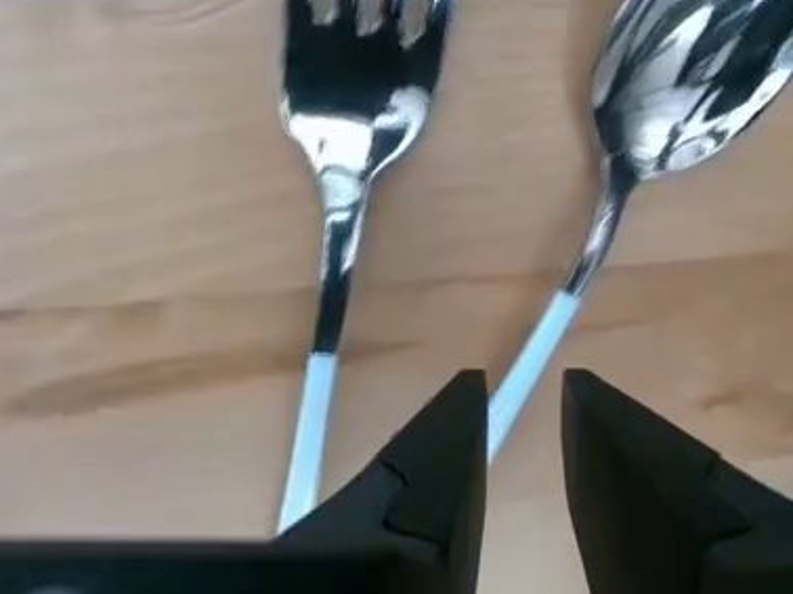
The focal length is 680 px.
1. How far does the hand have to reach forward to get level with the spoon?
1.8 centimeters
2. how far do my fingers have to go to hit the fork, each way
2.7 centimeters left / 5.0 centimeters up / 1.6 centimeters forward
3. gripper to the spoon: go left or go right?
right
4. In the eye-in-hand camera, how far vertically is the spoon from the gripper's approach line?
5.9 centimeters up
